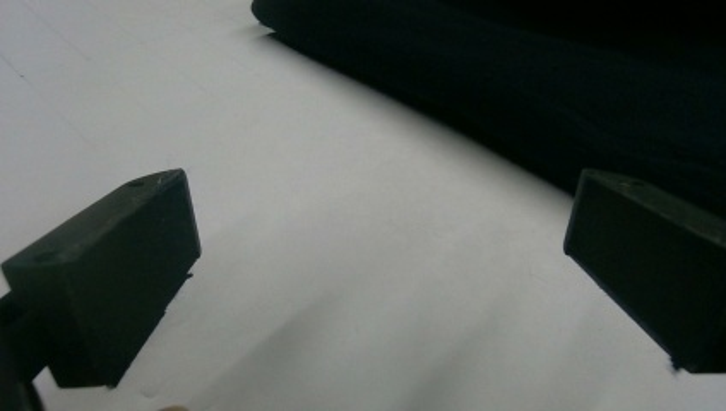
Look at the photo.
How far does the camera sit from the surface at (161, 363)? Reply in plain English.
Somewhere near 10.8cm.

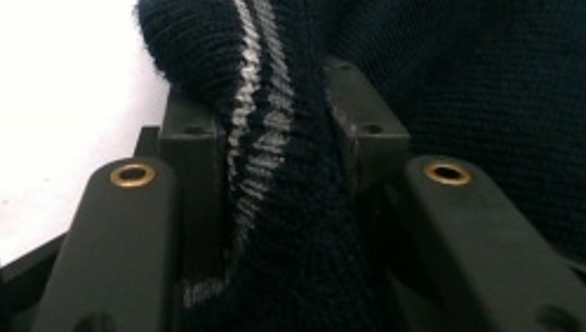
How far does the camera sit from the surface at (83, 231)? Reply in plain English.
Somewhere near 6.5cm.

